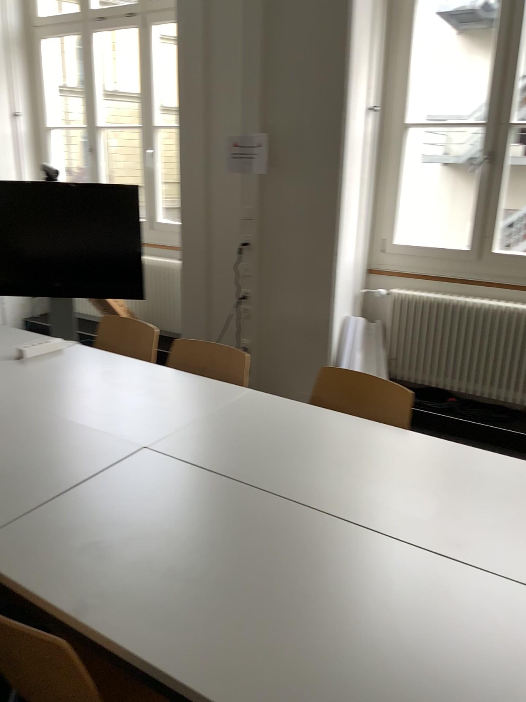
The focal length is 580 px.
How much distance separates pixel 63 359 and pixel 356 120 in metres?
2.24

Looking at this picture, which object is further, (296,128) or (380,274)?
(380,274)

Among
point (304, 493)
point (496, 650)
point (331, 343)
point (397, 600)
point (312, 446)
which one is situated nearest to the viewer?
point (496, 650)

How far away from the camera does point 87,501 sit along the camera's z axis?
1.51 m

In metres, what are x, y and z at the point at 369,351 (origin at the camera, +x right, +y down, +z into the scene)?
(0.71, 0.05, 3.86)

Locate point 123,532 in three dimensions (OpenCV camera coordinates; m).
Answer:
(-0.33, 0.45, 1.39)

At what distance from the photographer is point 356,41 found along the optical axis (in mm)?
3271

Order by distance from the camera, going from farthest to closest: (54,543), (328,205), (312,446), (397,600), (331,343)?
(331,343) → (328,205) → (312,446) → (54,543) → (397,600)

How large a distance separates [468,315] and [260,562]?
2.70 meters

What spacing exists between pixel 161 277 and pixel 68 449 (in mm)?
3038

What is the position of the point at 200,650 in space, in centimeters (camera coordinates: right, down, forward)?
(-11, 56, 107)

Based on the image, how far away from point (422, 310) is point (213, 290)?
1.39 m

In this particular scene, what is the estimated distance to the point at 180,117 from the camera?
3840 millimetres

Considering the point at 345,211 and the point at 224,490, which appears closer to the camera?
the point at 224,490

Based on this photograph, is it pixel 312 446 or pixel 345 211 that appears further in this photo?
pixel 345 211

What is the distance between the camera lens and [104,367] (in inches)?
98.0

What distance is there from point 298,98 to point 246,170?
1.65 ft

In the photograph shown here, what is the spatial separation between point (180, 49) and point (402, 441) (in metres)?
3.03

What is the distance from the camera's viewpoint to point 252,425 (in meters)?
1.99

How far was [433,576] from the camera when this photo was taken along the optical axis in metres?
1.27

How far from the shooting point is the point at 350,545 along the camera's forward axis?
1372 mm

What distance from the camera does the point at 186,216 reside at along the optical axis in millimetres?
3939

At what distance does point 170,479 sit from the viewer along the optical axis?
1.63 meters
